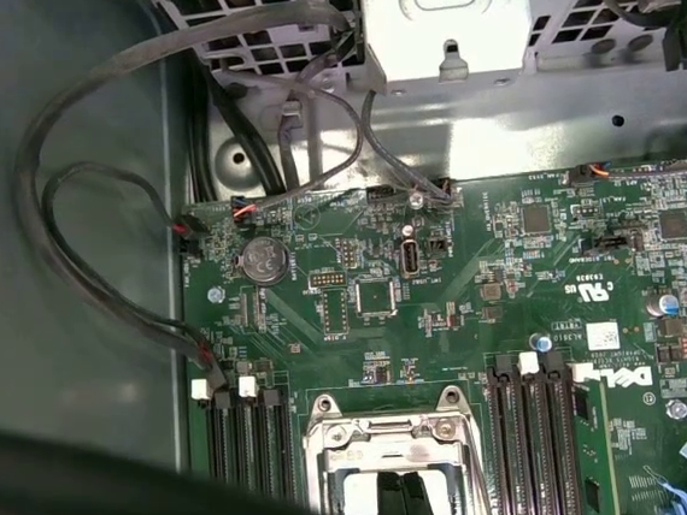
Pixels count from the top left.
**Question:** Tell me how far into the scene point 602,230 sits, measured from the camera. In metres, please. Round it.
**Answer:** 0.21 metres.

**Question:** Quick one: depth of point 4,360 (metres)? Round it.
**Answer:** 0.12 metres.

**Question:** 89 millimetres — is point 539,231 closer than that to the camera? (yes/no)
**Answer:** No.

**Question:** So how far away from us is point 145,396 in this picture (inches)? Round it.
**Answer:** 7 inches.

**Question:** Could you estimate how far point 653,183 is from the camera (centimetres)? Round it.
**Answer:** 21 centimetres.

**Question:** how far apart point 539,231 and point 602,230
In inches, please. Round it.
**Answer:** 1 inch.

